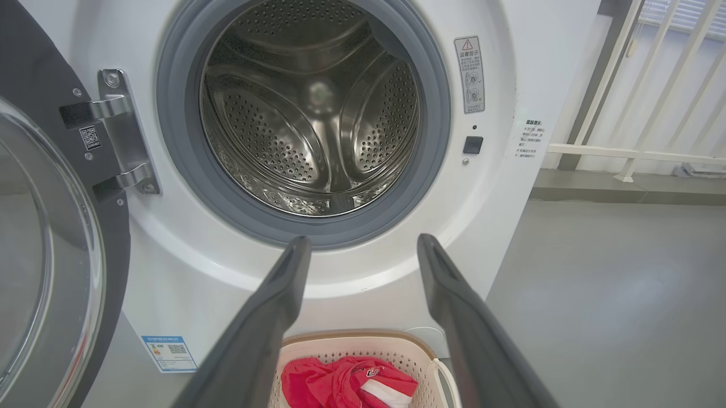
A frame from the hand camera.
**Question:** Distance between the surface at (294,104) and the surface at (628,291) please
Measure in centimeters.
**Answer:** 114.9 centimeters

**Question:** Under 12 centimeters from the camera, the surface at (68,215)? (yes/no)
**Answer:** no

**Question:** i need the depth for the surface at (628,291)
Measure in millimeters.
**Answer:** 856 millimeters

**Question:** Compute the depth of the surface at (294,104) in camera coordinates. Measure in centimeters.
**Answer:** 65.3 centimeters

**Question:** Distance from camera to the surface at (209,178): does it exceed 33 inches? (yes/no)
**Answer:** no

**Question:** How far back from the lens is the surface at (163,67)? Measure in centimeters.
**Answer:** 27.7 centimeters

